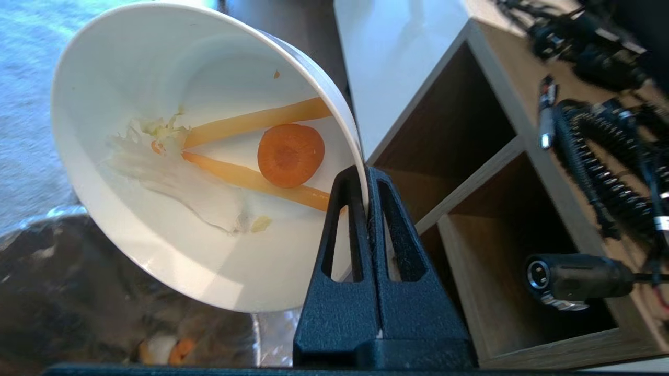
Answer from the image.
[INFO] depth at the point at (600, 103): 38 cm
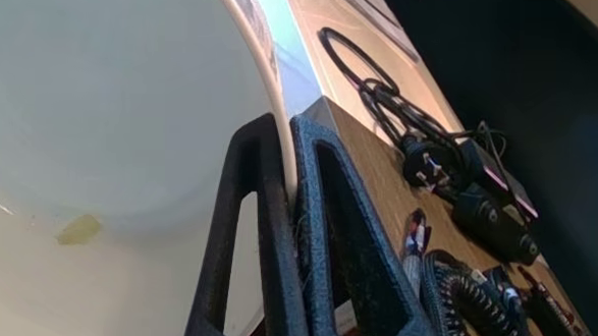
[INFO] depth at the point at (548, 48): 94 cm
